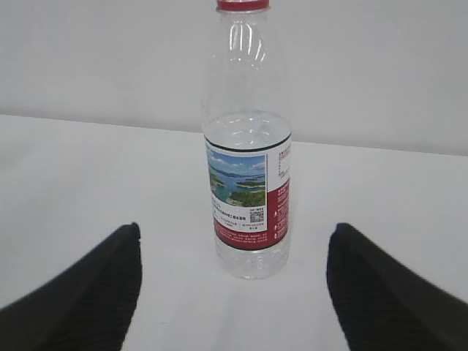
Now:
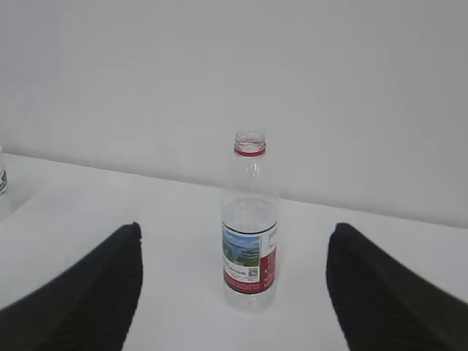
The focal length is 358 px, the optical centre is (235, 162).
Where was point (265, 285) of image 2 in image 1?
[276, 236]
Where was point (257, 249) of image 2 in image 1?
[261, 178]
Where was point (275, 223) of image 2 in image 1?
[287, 136]
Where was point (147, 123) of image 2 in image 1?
[113, 55]
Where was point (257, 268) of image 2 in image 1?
[262, 208]
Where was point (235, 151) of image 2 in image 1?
[219, 5]
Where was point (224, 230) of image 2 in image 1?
[210, 152]
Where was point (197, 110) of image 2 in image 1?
[175, 30]
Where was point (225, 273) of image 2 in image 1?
[216, 221]
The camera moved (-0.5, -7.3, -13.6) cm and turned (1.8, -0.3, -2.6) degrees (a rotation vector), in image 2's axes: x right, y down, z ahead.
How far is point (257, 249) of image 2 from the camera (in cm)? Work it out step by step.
Same point in image 1: (261, 178)
Lens distortion: small
Corrected for the turn = (261, 178) rotated by (-1.8, 0.3, 2.6) degrees = (262, 191)
Disparity in y = 191 - 249 = -58 px
Pixels from centre = 191 - 162 = 29 px
Depth = (focal length * move down - pixels from centre * move ahead) / disparity = (358 * (-7.3) - 29 * (-13.6)) / (-58) = (-2613.4 - (-394.4)) / (-58) = -2219 / (-58) = 38.3 cm
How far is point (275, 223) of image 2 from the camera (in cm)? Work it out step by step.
Same point in image 1: (287, 136)
Lens distortion: small
Corrected for the turn = (287, 136) rotated by (-1.8, 0.3, 2.6) degrees = (290, 150)
Disparity in y = 150 - 223 = -73 px
Pixels from centre = 150 - 162 = -12 px
Depth = (focal length * move down - pixels from centre * move ahead) / disparity = (358 * (-7.3) - (-12) * (-13.6)) / (-73) = (-2613.4 - 163.2) / (-73) = -2776.6 / (-73) = 38.0 cm
